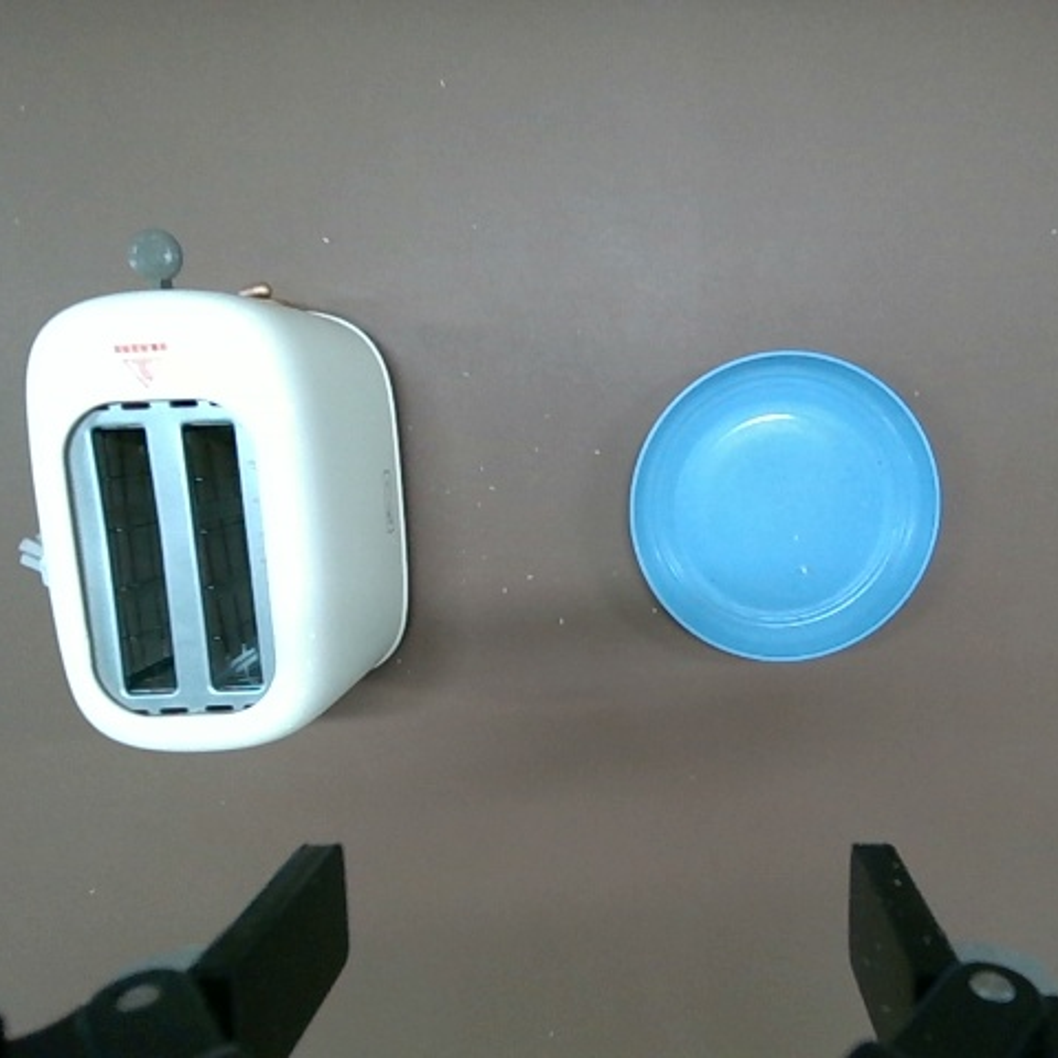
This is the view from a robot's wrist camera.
Q: Test: the blue plate width greater than 8.7 cm?
A) No
B) Yes
A: B) Yes
Q: Quick one: is the white toaster under 45 cm wide?
A) Yes
B) No
A: A) Yes
Q: Which is farther from the spot the photo was taken from, the blue plate or the white toaster?
A) the blue plate
B) the white toaster
A: A) the blue plate
